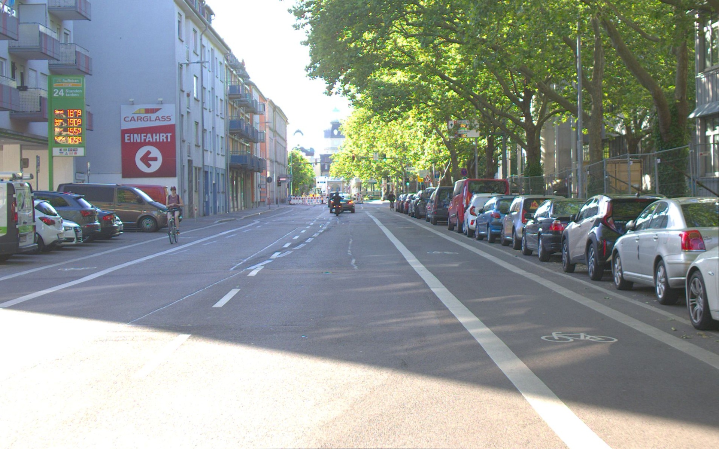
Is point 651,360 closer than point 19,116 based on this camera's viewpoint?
Yes

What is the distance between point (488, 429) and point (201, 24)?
234 ft

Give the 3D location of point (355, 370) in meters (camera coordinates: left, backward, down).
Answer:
(0.02, -11.12, 1.30)

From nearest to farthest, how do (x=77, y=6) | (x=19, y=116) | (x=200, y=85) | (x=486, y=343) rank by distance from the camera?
(x=486, y=343) < (x=19, y=116) < (x=77, y=6) < (x=200, y=85)

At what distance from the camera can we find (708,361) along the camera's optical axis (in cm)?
1180

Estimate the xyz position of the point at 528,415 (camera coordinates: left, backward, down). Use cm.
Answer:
(-121, -907, 137)

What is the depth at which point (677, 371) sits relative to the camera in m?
11.2

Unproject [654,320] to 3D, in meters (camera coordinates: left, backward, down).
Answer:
(-3.60, -15.52, 1.21)

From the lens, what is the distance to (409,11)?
43.7 metres

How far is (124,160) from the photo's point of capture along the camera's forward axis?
2800 inches

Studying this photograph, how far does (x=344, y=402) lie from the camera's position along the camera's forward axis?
31.3ft

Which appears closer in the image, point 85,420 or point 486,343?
point 85,420

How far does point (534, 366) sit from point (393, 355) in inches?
57.5

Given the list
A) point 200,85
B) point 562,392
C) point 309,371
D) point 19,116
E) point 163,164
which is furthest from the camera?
point 200,85

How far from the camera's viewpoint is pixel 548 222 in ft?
95.6

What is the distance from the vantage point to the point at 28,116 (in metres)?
55.6

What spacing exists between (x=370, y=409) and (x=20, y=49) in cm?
4894

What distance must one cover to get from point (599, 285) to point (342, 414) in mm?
12787

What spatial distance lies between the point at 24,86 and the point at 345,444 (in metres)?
45.3

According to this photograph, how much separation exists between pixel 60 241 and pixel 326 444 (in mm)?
27285

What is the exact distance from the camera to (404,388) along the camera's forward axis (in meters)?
10.2

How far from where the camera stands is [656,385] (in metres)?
10.4

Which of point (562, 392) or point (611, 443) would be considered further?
point (562, 392)
